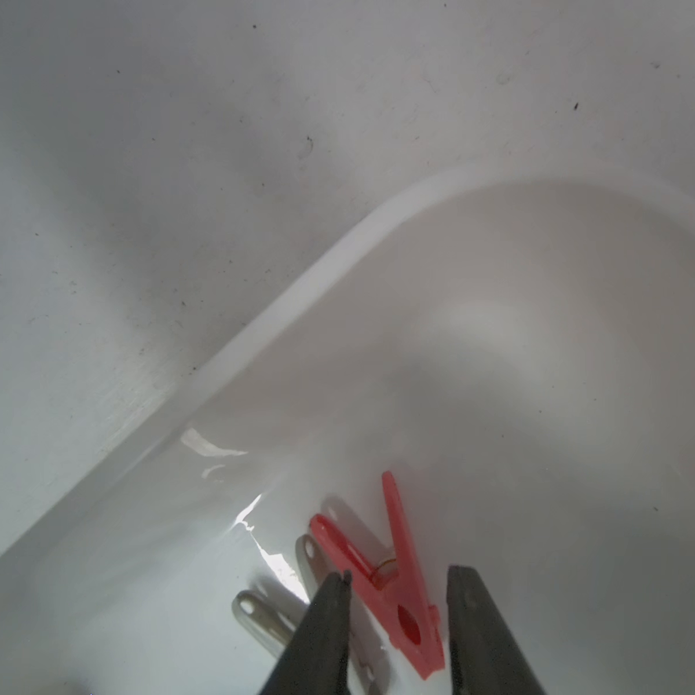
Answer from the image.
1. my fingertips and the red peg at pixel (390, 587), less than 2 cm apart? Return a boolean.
False
